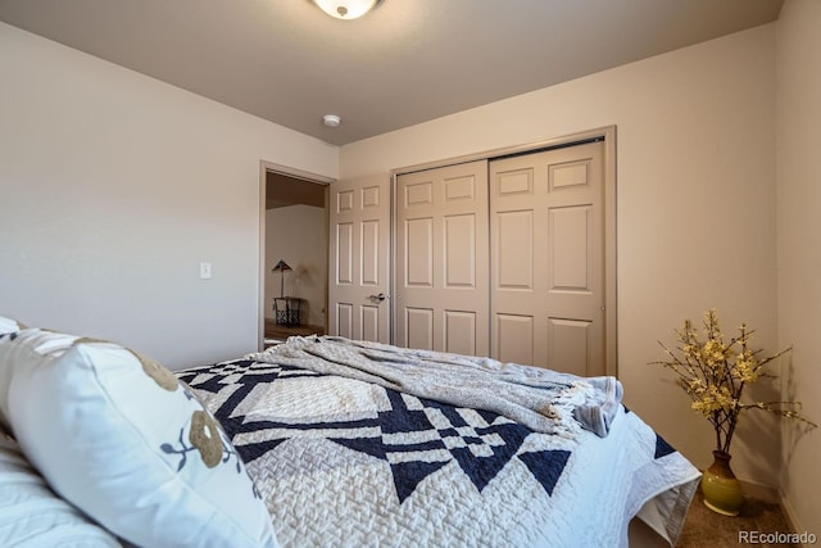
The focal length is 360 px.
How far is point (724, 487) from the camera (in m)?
1.825
